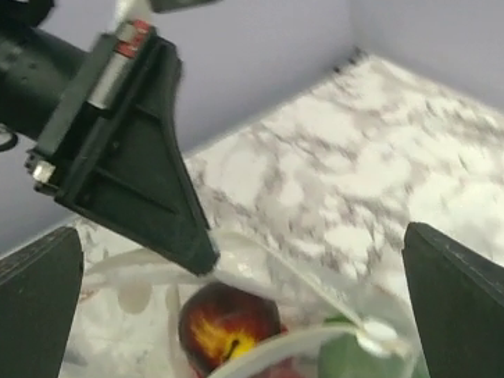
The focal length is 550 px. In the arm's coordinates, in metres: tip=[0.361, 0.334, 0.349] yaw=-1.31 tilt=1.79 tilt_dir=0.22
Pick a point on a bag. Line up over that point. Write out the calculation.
Bag: pixel (199, 364)
Where the gripper would land: below the image
Error right in the image ≈ -0.080 m
Error up in the image ≈ 0.109 m
Image right, in the arm's axes = (cos(yaw), sin(yaw)) = (cos(-1.31), sin(-1.31)) = (0.258, -0.966)
Image up, in the arm's axes = (-sin(yaw), cos(yaw)) = (0.966, 0.258)
Move = error right * image right + error up * image up = -0.080 * (0.258, -0.966) + 0.109 * (0.966, 0.258) = (0.085, 0.105) m
Target = tip + move = (0.361, 0.334) + (0.085, 0.105) = (0.446, 0.439) m
Length of the move = sqrt(0.085^2 + 0.105^2) = 0.135 m
Lined up to begin with (within 0.02 m)? 0.135 >= 0.02, so no
